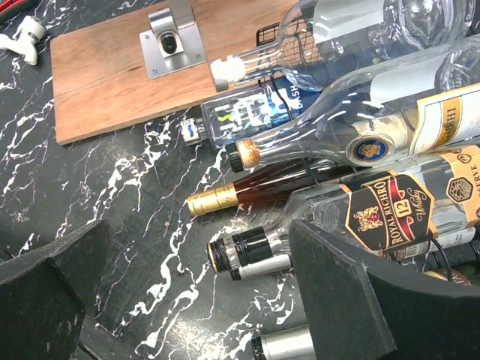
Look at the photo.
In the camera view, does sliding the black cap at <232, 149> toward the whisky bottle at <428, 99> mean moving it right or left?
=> right
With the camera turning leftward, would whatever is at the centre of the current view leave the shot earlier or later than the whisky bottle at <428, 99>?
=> later
